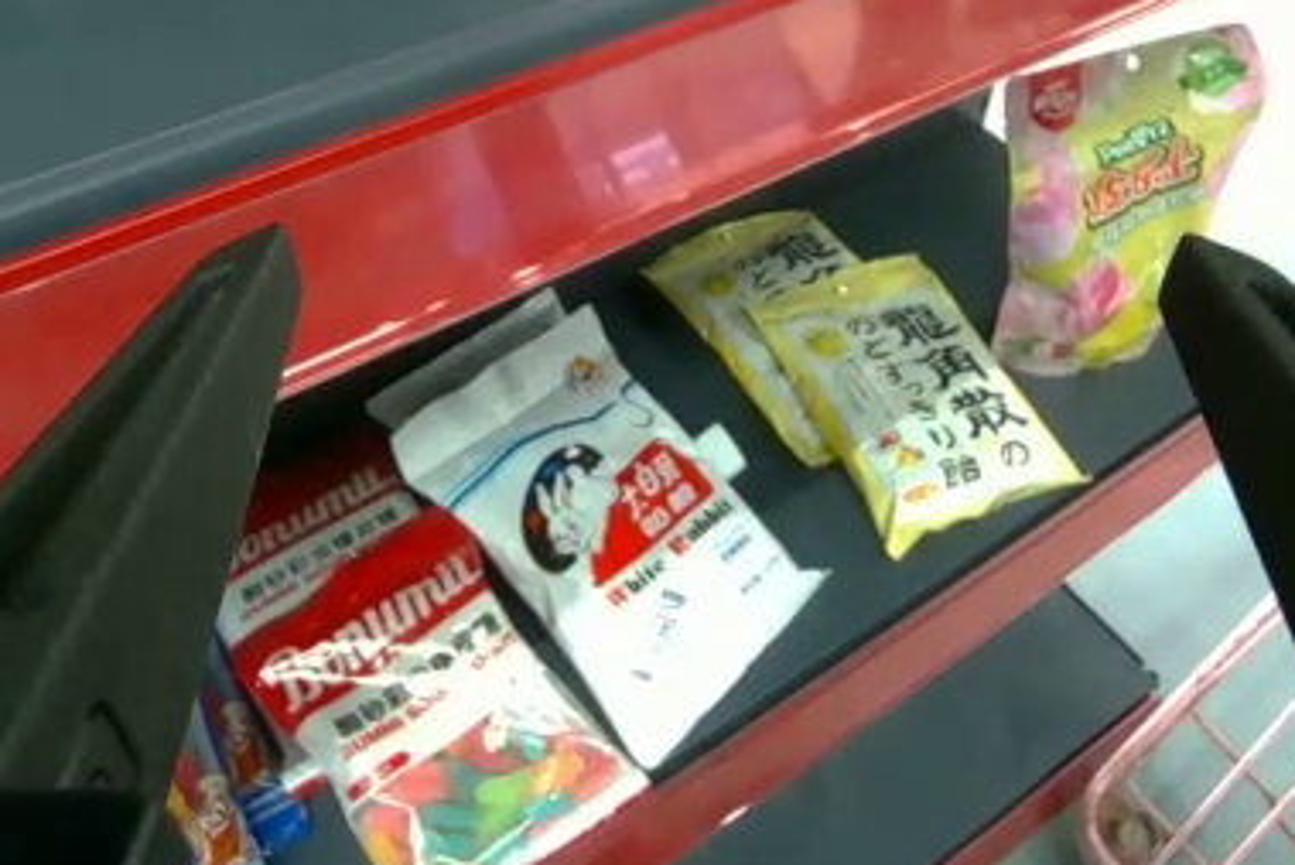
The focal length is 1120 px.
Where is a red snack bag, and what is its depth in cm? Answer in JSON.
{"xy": [401, 678], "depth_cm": 53.1}
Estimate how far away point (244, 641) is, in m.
0.544
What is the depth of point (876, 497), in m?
0.635
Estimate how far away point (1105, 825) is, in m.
0.921
